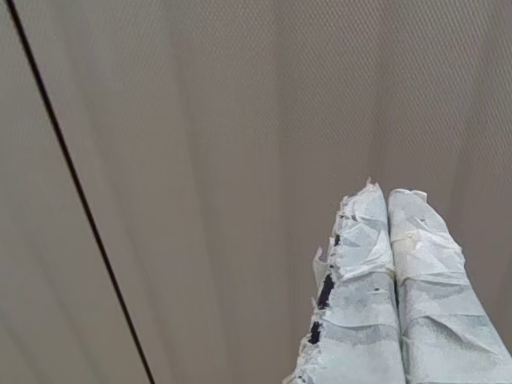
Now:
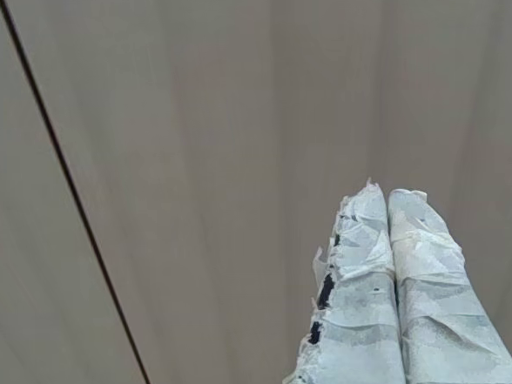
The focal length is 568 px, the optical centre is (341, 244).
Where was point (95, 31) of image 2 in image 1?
out of view
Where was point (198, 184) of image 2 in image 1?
out of view
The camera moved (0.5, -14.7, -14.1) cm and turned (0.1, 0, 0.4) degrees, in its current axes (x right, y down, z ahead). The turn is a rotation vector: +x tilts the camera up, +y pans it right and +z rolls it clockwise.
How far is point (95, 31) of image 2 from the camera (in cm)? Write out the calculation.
Same point in image 1: out of view, so can't triangulate
Estimated depth ~ 24.0 cm
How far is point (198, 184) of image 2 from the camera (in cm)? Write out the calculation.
Same point in image 1: out of view, so can't triangulate
Estimated depth ~ 29.8 cm
